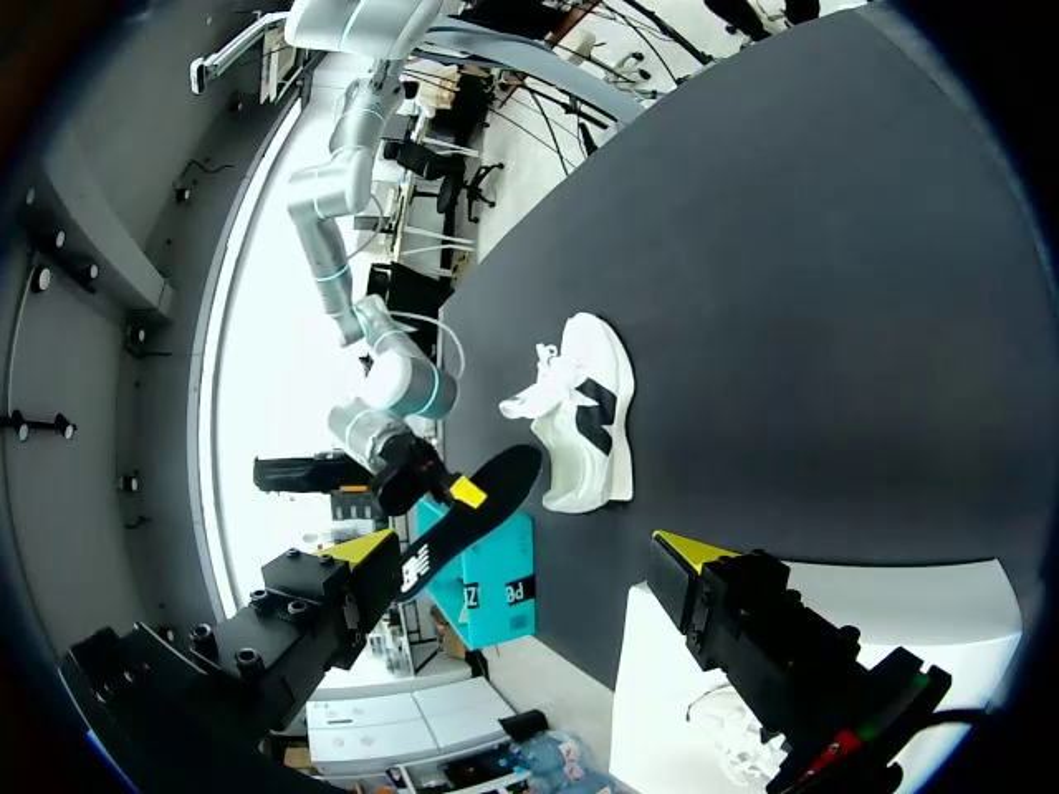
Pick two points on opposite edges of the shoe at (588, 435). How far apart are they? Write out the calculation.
Physical span ~ 24.5 cm
Endpoints: (547, 346), (618, 499)
Span in pixels = sqrt((618 - 547)**2 + (499 - 346)**2) = 169 px
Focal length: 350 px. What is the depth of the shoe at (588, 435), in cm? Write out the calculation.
Depth = focal length * physical span / span in pixels = 350 * 24.5 / 169 = 50.7 cm
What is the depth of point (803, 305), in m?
0.261
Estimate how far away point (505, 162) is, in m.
2.656
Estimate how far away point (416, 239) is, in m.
3.453
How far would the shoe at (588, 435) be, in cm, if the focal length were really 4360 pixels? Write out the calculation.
Depth = focal length * physical span / span in pixels = 4360 * 24.5 / 169 = 632.1 cm
